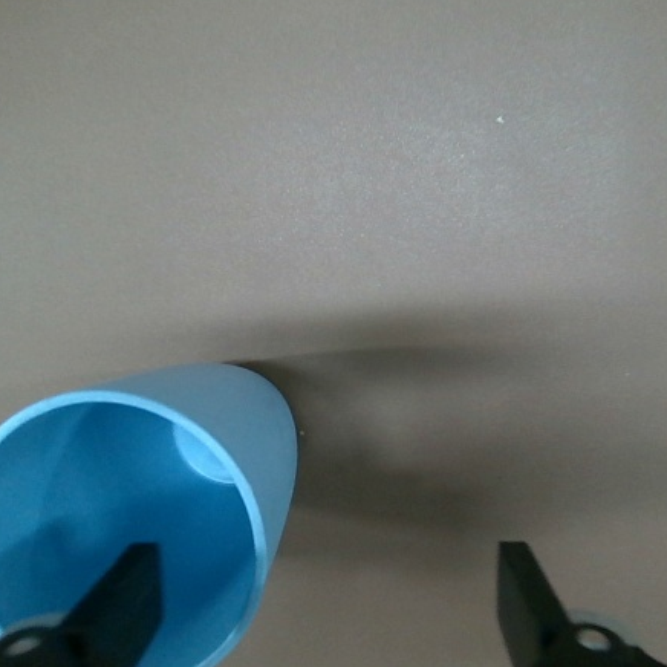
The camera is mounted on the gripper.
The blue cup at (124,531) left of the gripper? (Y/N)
Y.
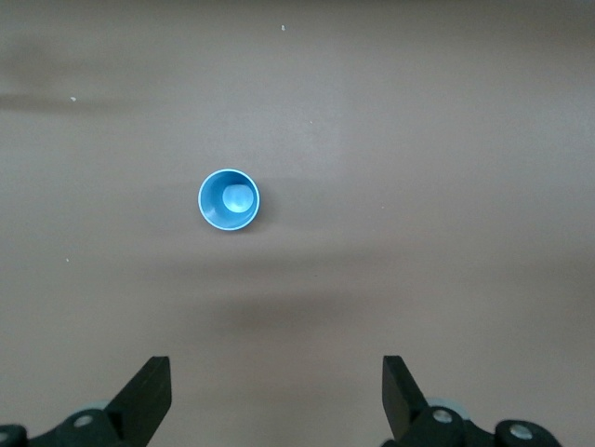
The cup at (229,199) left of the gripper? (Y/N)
Y.
